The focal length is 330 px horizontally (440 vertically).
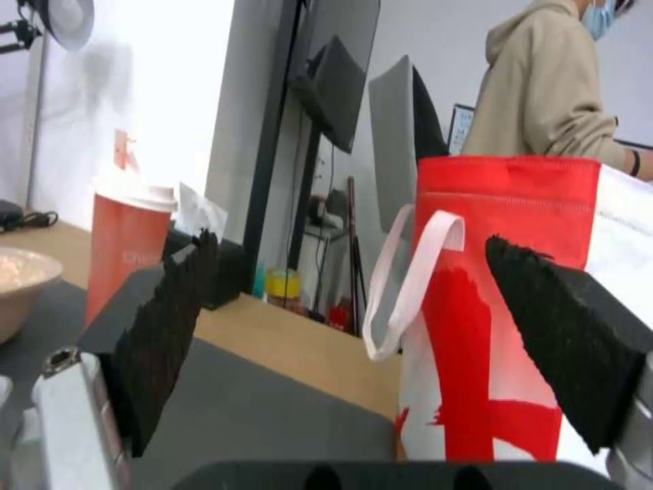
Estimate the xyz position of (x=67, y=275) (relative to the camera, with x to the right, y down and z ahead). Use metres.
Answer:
(-0.512, 0.046, 0.645)

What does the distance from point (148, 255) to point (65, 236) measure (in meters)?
0.64

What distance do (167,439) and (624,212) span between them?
444 mm

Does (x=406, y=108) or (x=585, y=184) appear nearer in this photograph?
(x=585, y=184)

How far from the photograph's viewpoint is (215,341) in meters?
0.61

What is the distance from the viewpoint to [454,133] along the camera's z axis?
7.643 ft

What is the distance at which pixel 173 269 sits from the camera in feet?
0.32

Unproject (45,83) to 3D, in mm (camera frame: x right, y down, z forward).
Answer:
(-788, -339, 916)

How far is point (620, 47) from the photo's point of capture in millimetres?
2323

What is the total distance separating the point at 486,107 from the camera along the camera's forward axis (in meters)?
1.03

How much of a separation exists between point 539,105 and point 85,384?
1056mm

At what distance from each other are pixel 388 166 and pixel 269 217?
892 mm

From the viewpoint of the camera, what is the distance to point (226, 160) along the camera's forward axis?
0.90 metres

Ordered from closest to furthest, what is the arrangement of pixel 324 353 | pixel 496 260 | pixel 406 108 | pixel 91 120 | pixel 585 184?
pixel 496 260, pixel 585 184, pixel 324 353, pixel 91 120, pixel 406 108

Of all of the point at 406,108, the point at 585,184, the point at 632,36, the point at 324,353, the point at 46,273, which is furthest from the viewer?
the point at 632,36

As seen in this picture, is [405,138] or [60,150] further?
[405,138]

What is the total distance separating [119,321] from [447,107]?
2.81m

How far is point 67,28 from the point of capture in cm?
71.3

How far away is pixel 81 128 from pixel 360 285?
84.92 inches

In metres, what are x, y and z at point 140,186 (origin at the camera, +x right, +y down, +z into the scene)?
(-0.203, -0.047, 0.357)

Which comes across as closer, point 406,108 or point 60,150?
point 60,150

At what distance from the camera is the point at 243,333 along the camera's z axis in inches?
26.61

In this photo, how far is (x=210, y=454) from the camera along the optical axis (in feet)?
1.25
